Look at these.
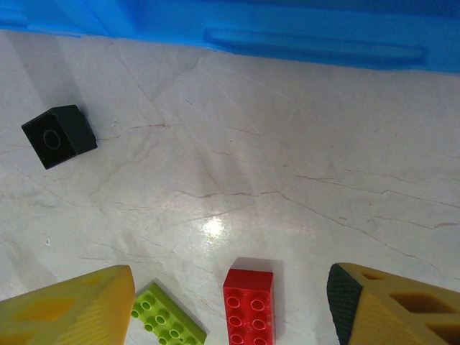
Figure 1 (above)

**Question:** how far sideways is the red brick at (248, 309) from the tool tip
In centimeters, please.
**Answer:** right 1.3 centimetres

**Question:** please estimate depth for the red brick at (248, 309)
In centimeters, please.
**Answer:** 18.6 centimetres

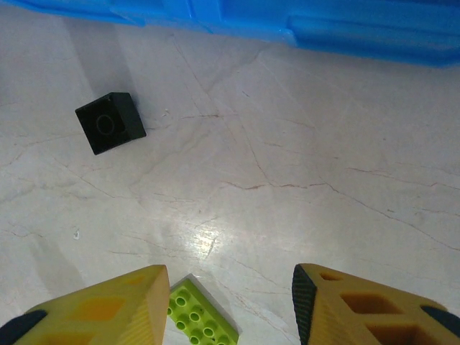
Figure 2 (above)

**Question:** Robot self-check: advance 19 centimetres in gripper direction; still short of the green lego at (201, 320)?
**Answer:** no

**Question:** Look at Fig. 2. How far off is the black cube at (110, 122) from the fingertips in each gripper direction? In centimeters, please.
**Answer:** left 7.6 centimetres; up 2.2 centimetres; forward 10.8 centimetres

